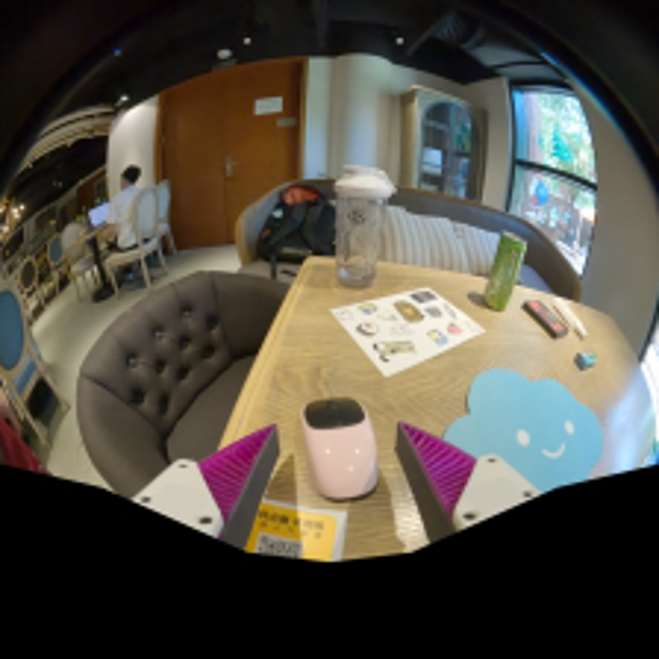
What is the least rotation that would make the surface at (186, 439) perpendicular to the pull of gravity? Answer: 3°
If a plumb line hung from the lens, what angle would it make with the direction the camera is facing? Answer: 53°
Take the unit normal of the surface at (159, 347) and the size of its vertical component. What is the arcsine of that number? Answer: 21°
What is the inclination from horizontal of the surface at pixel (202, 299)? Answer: 65°
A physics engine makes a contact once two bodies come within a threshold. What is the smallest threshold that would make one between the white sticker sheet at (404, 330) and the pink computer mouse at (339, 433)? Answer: 8 cm
